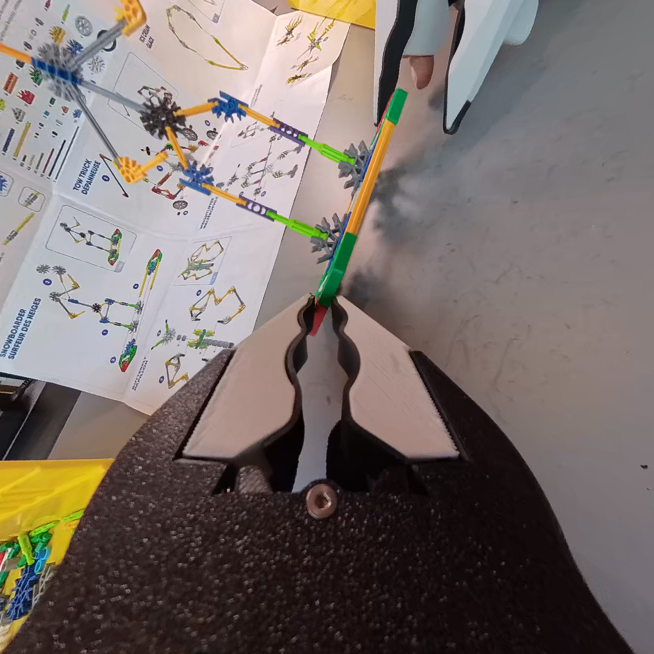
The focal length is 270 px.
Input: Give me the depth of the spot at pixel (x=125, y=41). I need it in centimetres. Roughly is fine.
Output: Approximately 30 cm
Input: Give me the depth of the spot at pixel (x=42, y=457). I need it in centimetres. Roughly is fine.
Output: Approximately 31 cm
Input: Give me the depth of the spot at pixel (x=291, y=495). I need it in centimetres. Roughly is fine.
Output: Approximately 5 cm
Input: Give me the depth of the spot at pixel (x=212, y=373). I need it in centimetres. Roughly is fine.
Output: Approximately 9 cm
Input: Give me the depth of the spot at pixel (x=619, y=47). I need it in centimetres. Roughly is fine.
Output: Approximately 15 cm
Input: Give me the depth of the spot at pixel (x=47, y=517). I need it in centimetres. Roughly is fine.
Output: Approximately 23 cm
